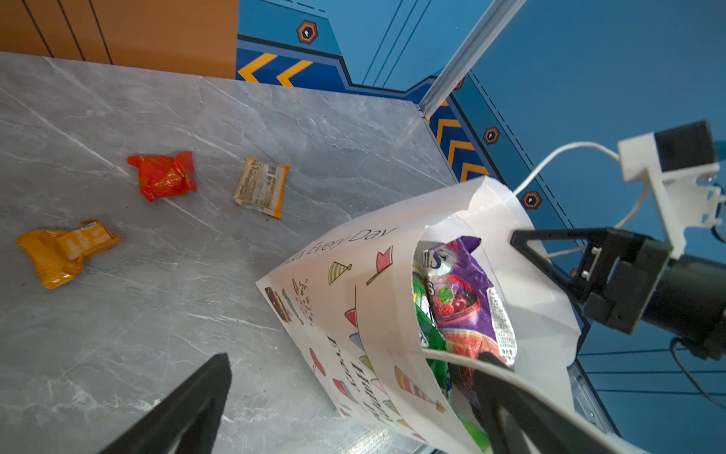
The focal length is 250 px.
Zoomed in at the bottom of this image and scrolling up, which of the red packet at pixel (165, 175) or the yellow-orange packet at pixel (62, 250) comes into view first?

The yellow-orange packet

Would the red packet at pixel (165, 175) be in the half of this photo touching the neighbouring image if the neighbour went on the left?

Yes

